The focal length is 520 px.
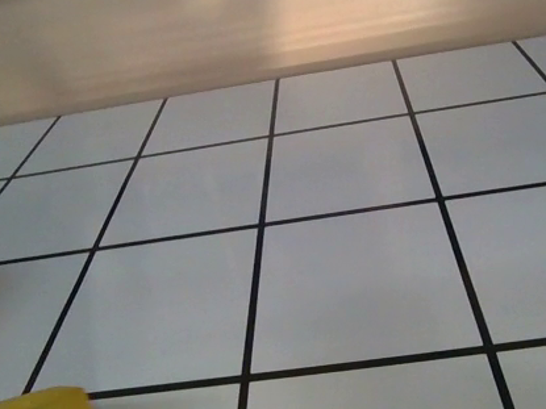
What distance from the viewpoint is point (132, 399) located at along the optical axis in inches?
8.66

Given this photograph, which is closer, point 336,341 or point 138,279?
point 336,341

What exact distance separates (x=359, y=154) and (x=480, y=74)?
135 millimetres

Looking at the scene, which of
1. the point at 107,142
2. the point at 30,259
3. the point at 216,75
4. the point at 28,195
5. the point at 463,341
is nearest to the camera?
the point at 463,341

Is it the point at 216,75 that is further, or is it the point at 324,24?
the point at 216,75

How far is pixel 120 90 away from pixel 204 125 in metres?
0.14

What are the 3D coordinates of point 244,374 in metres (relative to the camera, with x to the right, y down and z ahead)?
(-0.012, 0.071, 0.217)

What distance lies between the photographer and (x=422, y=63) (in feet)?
1.38

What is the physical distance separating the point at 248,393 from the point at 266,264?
0.07 m

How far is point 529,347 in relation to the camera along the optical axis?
194mm

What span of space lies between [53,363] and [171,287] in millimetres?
63

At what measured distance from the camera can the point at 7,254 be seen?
1.075ft

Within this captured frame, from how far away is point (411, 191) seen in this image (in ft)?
0.95

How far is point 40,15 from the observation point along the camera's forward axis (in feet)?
1.55

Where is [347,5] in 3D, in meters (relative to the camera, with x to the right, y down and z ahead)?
(0.065, -0.171, 0.449)

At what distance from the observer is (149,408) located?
0.21m

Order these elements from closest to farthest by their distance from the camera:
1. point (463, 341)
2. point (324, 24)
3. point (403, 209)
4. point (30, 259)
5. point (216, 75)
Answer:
point (463, 341)
point (403, 209)
point (30, 259)
point (324, 24)
point (216, 75)

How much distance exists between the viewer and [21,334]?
0.27 meters

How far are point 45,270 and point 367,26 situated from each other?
0.32 metres

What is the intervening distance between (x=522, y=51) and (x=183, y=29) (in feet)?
0.95

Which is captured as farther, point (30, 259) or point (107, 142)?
point (107, 142)

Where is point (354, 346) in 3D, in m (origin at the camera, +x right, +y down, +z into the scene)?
(0.034, 0.060, 0.214)

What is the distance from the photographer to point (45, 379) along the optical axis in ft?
0.79
